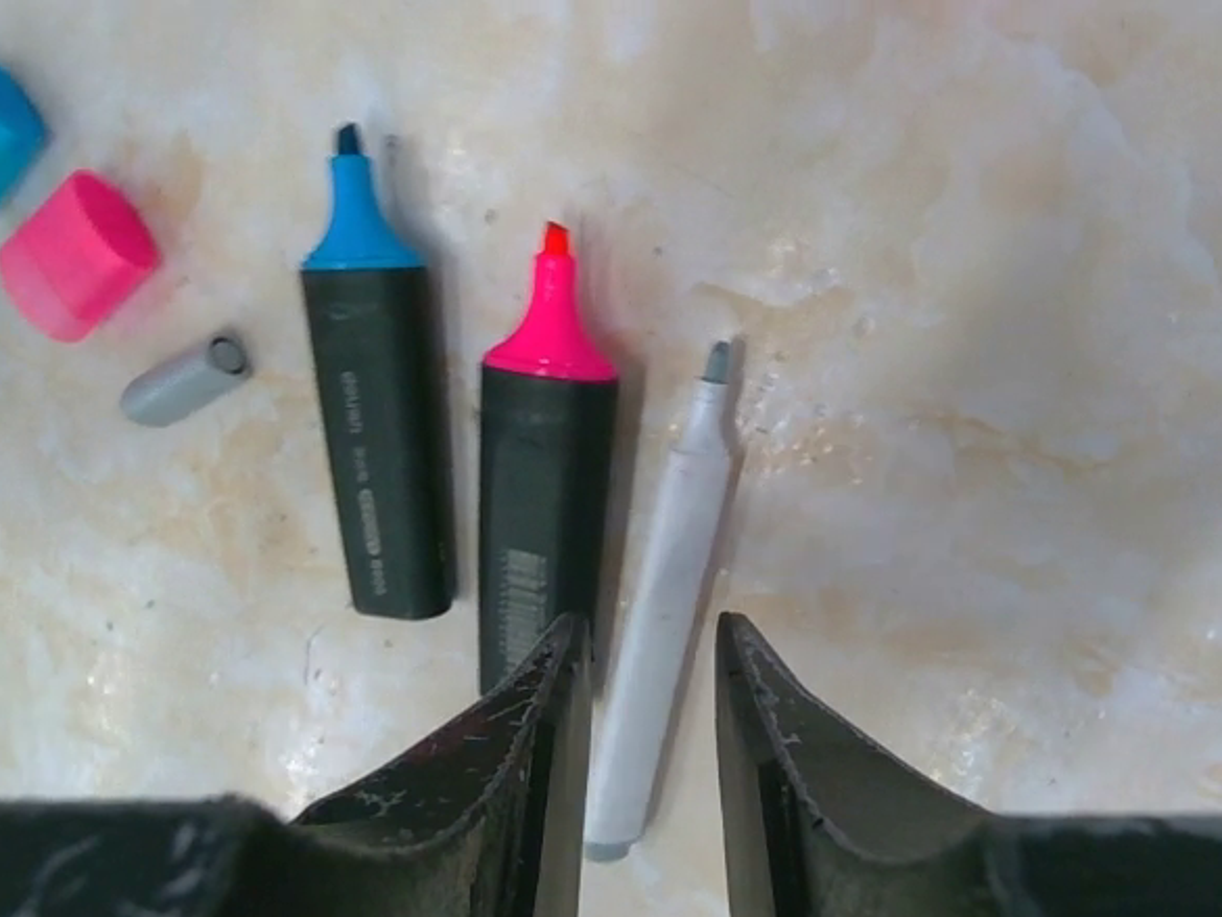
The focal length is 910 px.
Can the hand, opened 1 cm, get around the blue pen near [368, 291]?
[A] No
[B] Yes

A

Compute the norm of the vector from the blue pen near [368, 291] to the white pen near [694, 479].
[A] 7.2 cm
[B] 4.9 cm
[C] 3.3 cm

A

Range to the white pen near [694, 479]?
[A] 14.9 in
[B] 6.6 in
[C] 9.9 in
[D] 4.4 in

B

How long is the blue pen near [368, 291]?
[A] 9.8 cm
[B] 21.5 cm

A

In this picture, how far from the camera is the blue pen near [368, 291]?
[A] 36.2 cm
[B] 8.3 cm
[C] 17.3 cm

C

